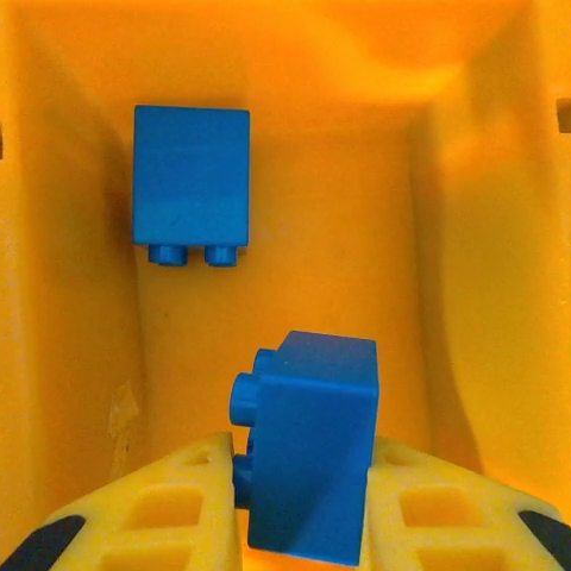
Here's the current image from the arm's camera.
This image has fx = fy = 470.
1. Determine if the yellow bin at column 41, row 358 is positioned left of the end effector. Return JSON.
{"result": true}
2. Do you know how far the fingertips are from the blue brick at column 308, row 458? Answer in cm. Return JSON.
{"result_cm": 2}
